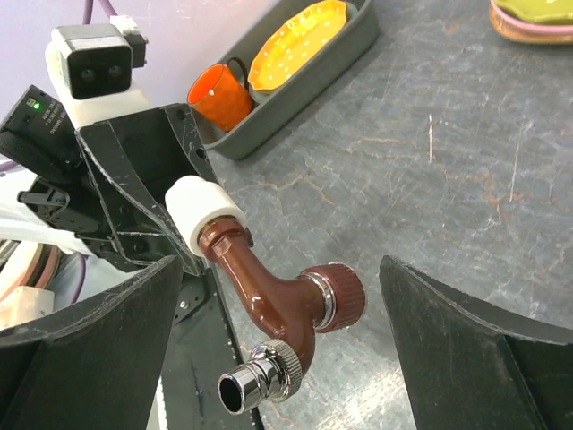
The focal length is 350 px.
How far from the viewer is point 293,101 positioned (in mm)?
514

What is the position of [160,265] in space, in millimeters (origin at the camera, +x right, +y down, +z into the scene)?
(-47, 19, 133)

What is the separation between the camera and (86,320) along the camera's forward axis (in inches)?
3.27

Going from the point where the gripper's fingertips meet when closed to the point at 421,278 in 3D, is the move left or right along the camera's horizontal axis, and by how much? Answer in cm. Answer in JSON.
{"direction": "right", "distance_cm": 4.6}

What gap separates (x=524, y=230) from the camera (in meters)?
0.280

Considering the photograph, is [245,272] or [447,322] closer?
[447,322]

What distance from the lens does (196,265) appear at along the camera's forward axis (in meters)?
0.213

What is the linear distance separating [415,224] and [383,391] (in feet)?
0.501

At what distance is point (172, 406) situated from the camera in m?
0.408

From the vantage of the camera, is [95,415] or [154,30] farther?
[154,30]

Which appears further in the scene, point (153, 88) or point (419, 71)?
point (153, 88)

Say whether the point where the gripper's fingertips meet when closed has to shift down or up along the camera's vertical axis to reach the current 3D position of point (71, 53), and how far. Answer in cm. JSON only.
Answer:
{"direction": "up", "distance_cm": 11.9}

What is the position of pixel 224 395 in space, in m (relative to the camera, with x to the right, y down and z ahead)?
(-0.022, 0.065, 0.126)

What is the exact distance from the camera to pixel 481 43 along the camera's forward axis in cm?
39.5

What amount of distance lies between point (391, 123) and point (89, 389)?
41.0 centimetres

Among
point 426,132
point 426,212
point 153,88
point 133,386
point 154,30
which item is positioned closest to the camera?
point 133,386

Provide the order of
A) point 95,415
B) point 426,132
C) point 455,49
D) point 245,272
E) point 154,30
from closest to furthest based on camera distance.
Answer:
point 95,415 < point 245,272 < point 426,132 < point 455,49 < point 154,30

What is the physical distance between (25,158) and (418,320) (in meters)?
0.322

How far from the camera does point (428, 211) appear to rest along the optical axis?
1.106 feet

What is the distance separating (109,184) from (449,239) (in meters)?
0.282

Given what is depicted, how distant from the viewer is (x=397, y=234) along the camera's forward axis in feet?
1.135

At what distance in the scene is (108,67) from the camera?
0.762ft

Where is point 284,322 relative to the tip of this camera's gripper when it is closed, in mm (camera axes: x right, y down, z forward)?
(2, 27, 6)

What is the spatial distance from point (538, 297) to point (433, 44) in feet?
1.097

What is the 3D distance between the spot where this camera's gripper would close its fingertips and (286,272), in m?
0.262

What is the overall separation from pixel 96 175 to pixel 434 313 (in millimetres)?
225

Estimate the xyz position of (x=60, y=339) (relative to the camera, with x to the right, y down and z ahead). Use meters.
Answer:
(-0.046, 0.025, 0.070)
